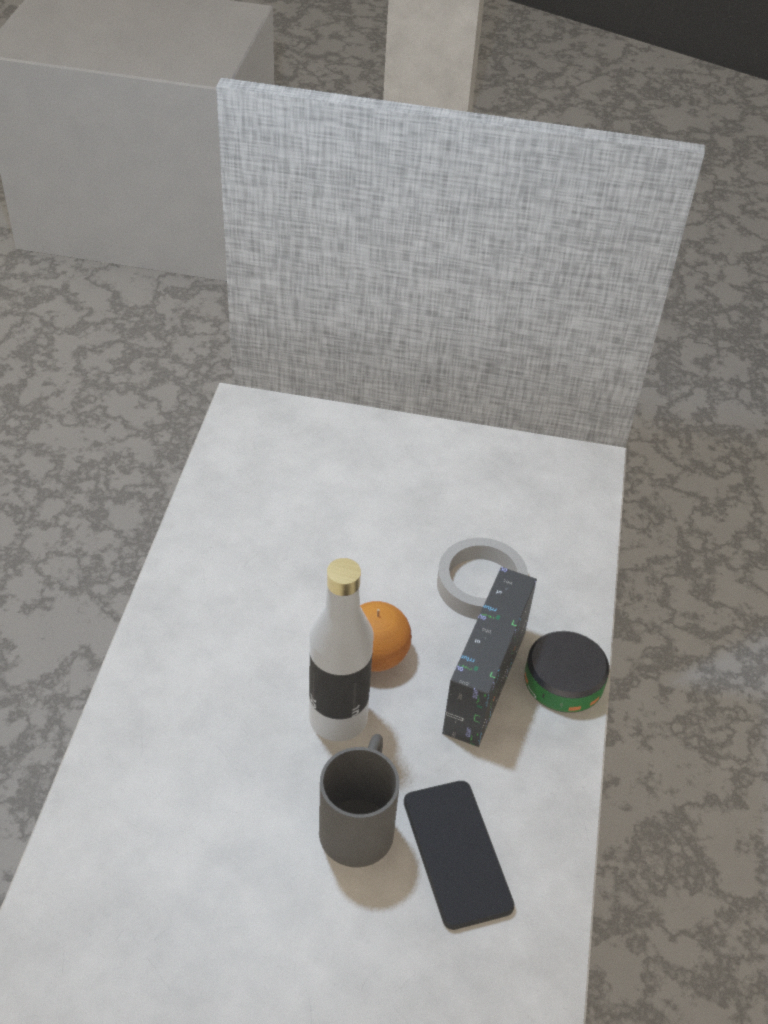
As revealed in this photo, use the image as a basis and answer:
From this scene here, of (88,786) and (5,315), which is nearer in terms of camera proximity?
(88,786)

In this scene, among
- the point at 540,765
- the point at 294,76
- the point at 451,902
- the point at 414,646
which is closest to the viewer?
the point at 451,902

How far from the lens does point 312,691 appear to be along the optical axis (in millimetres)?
1206

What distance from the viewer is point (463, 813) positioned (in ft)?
3.894

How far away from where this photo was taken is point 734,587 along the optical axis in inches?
97.55

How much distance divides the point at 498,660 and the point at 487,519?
0.946 ft

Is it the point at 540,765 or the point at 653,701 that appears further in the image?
the point at 653,701

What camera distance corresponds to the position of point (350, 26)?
157.62 inches

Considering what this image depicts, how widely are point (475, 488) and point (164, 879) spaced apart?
0.597m

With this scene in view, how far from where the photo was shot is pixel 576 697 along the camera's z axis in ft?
4.121

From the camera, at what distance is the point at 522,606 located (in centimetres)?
125.1

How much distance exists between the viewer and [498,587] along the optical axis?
1266mm

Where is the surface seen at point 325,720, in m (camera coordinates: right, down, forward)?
(-0.058, 0.205, 1.221)

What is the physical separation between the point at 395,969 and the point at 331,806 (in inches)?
6.05

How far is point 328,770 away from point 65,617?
1.341 metres

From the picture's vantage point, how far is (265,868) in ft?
3.766

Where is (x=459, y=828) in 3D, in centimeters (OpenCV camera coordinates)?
(7.2, 30.0, 117.6)
